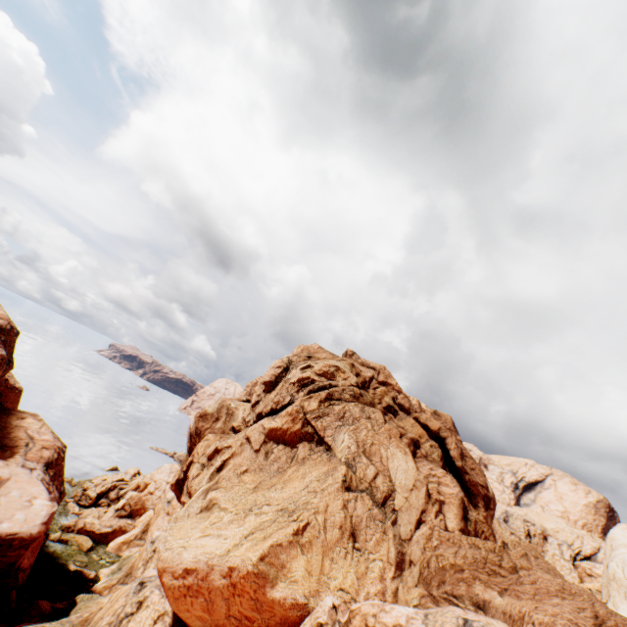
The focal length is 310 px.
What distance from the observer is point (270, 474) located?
27.8 meters

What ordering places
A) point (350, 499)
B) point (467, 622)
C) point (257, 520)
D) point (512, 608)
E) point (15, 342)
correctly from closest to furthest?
point (467, 622), point (512, 608), point (257, 520), point (350, 499), point (15, 342)

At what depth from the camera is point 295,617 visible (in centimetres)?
1992

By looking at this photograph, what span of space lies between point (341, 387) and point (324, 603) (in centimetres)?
1772

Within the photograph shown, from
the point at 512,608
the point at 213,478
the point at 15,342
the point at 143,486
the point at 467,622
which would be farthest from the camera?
the point at 143,486

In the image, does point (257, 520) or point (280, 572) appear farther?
point (257, 520)

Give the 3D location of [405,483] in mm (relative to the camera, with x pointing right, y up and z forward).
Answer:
(8286, -15376, 28359)

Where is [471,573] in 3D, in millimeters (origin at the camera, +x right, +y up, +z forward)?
(10969, -18033, 21734)

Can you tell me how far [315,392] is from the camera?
32.8m

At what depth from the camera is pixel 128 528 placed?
4719 cm

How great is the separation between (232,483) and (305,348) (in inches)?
691

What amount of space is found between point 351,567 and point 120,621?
16313 mm

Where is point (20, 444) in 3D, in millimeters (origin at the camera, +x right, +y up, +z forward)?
(-27917, -12444, 29828)

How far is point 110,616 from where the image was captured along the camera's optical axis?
2216 cm

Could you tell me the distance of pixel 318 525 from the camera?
76.0ft

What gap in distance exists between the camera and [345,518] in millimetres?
24109

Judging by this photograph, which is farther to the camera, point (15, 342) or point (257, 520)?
point (15, 342)

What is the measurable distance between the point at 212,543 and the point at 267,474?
6727mm

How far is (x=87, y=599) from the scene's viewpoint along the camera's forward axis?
2738cm

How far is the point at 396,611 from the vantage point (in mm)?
17812

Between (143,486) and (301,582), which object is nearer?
(301,582)

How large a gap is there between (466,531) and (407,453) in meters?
8.74

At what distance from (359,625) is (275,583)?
5861mm
